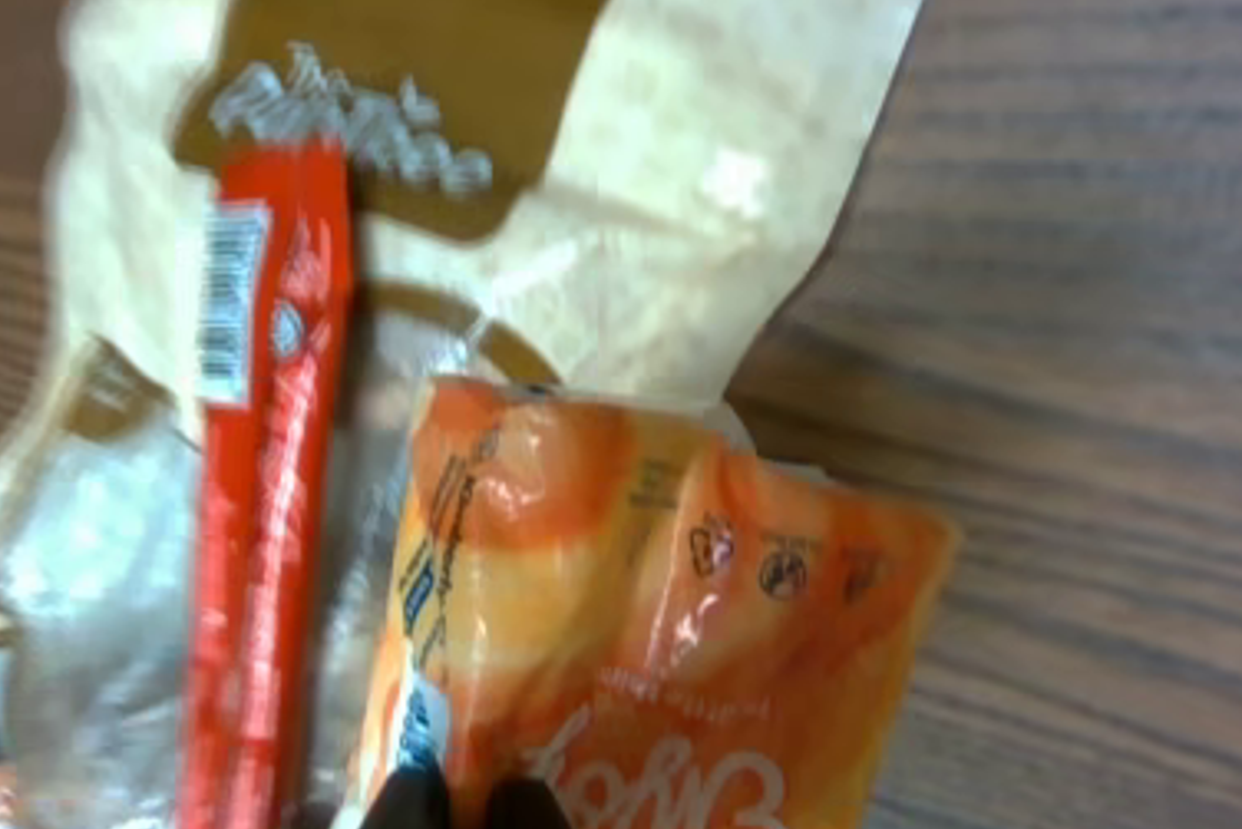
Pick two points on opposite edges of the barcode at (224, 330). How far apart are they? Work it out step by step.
Actual span ≈ 3.3 cm
Endpoints: (215, 402), (241, 202)
Apparent span = √((241 − 215)² + (402 − 202)²) = 202 px
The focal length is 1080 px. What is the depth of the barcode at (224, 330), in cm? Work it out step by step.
Distance = focal length × actual span ÷ apparent span = 1080 × 3.3 ÷ 202 = 17.6 cm
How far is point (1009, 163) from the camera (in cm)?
15.6
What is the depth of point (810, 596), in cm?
10.6
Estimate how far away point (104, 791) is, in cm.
20.0
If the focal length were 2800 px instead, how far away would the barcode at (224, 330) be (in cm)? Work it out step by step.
Distance = focal length × actual span ÷ apparent span = 2800 × 3.3 ÷ 202 = 45.7 cm
